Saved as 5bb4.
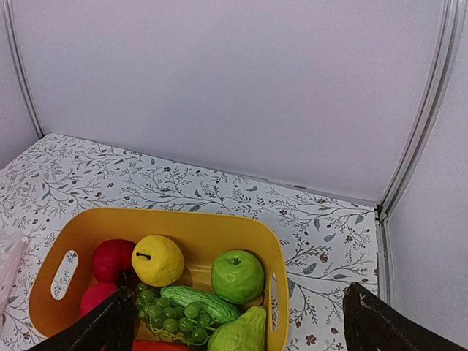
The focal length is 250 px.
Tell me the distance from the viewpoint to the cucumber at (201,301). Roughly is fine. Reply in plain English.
The cucumber at (201,301) appears at a camera distance of 30 centimetres.
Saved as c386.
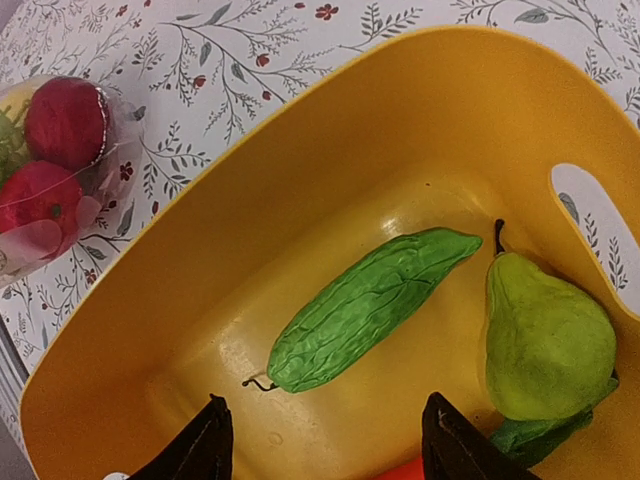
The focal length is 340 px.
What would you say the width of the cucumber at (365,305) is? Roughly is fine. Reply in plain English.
For the cucumber at (365,305), the width is 4 centimetres.
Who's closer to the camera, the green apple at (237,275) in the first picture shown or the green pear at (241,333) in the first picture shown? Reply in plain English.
The green apple at (237,275) in the first picture shown and the green pear at (241,333) in the first picture shown differ in depth, and the closer of them is the green pear.
